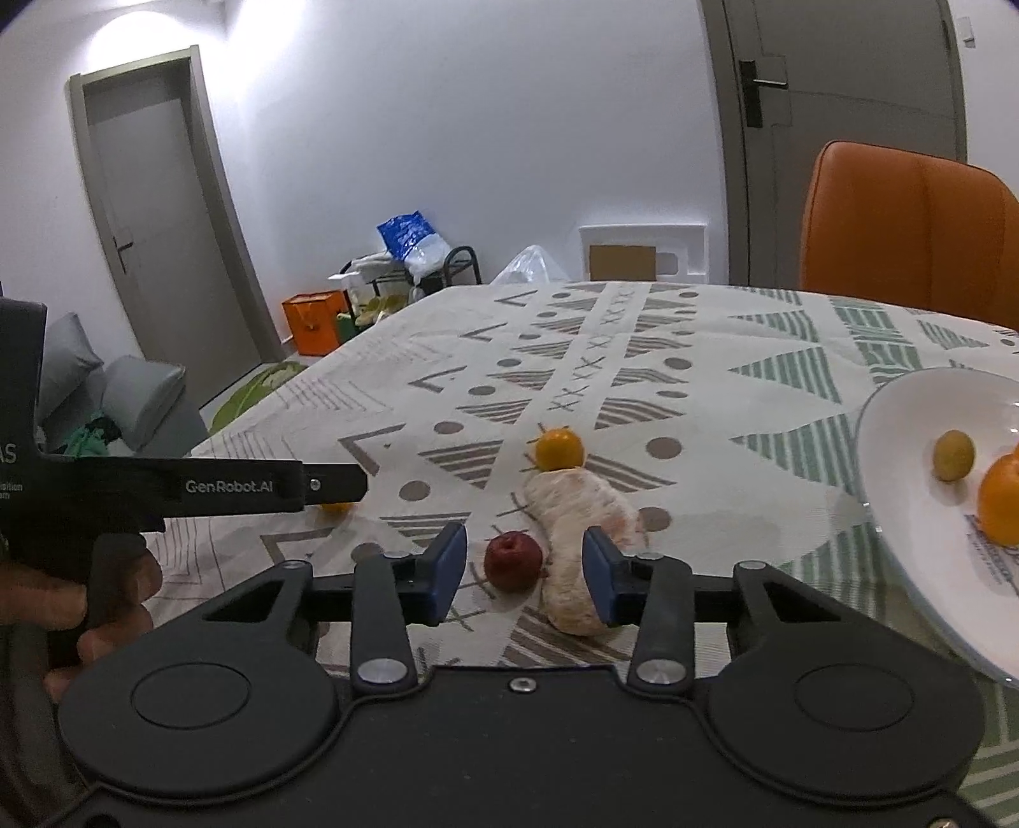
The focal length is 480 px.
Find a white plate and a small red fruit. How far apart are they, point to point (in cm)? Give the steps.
White plate: at (892, 459), depth ≈ 17.2 cm
Small red fruit: at (513, 561), depth ≈ 18.4 cm
Difference in the image plane ≈ 18.0 cm
Depth difference = 18.4 − 17.2 = 1.2 cm
Total distance = √(difference in the image plane² + depth difference²) = √(18.0² + 1.2²) = 18.0 cm
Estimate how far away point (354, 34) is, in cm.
144.9
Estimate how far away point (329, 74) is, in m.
1.608
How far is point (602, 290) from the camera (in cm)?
46.3
